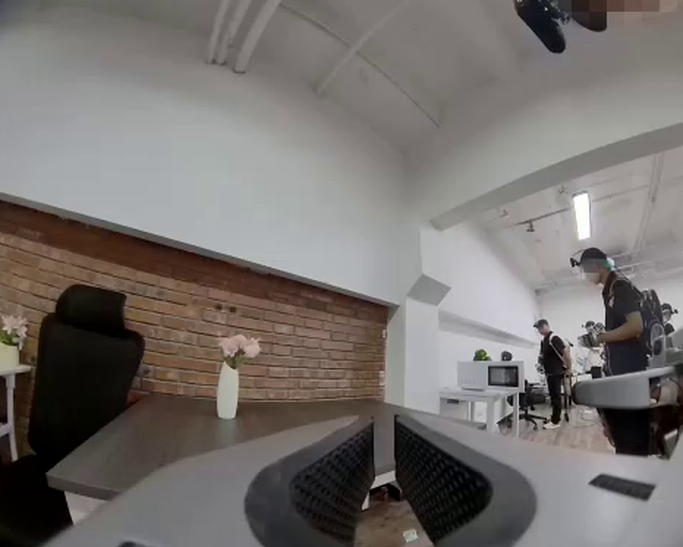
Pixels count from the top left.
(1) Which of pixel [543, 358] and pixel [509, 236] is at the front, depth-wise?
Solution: Pixel [543, 358]
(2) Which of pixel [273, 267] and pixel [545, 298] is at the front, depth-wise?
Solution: Pixel [273, 267]
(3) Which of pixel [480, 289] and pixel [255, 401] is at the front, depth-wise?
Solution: Pixel [255, 401]
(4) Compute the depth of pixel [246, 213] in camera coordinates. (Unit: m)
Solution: 1.17m
